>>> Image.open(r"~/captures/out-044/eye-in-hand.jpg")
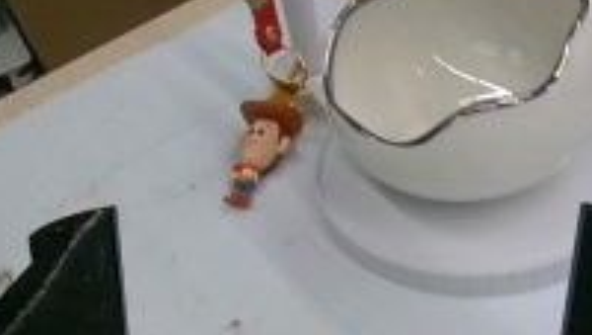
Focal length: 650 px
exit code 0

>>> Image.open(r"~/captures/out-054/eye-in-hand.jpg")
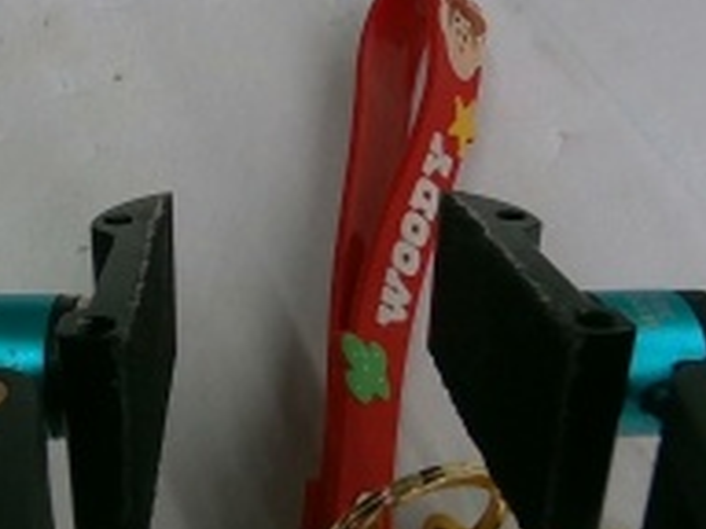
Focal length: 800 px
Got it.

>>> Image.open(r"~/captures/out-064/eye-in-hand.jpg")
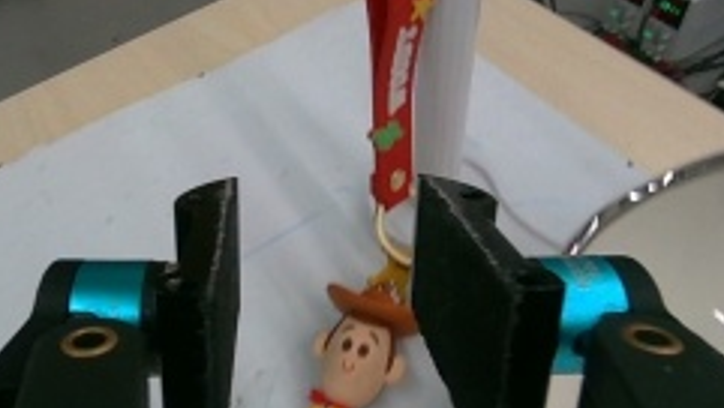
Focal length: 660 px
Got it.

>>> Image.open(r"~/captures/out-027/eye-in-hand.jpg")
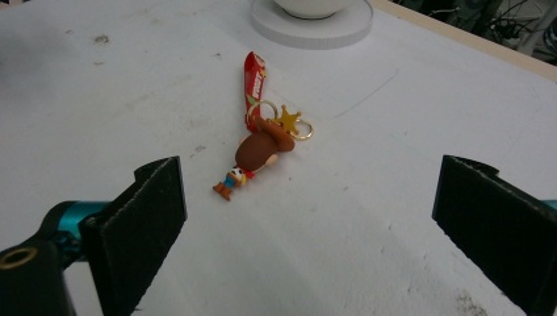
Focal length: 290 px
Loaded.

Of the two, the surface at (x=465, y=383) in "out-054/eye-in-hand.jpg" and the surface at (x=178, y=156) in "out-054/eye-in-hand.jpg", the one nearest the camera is the surface at (x=465, y=383) in "out-054/eye-in-hand.jpg".
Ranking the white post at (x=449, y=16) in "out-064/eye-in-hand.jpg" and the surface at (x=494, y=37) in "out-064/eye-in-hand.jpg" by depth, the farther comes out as the surface at (x=494, y=37) in "out-064/eye-in-hand.jpg".
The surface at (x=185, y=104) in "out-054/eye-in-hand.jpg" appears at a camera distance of 148 millimeters.
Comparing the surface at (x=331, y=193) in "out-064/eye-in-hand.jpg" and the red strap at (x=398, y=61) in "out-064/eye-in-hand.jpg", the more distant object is the surface at (x=331, y=193) in "out-064/eye-in-hand.jpg".
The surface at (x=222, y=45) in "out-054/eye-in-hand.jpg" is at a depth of 153 millimeters.
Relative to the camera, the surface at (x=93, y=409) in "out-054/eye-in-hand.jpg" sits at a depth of 69 millimeters.
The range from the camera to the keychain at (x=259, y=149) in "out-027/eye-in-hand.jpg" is 218 millimeters.
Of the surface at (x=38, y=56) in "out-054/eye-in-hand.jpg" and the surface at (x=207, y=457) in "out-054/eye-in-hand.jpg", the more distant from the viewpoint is the surface at (x=38, y=56) in "out-054/eye-in-hand.jpg".
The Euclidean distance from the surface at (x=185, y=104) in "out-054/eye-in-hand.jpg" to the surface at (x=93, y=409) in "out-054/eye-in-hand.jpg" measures 91 millimeters.
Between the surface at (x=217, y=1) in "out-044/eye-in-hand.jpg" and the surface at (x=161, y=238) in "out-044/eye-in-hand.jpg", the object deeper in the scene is the surface at (x=217, y=1) in "out-044/eye-in-hand.jpg".
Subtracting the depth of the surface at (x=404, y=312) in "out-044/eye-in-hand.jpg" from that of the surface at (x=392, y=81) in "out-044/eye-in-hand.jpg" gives 67 millimeters.
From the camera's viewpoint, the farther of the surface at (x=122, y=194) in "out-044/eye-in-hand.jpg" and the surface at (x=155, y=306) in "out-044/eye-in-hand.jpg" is the surface at (x=122, y=194) in "out-044/eye-in-hand.jpg".
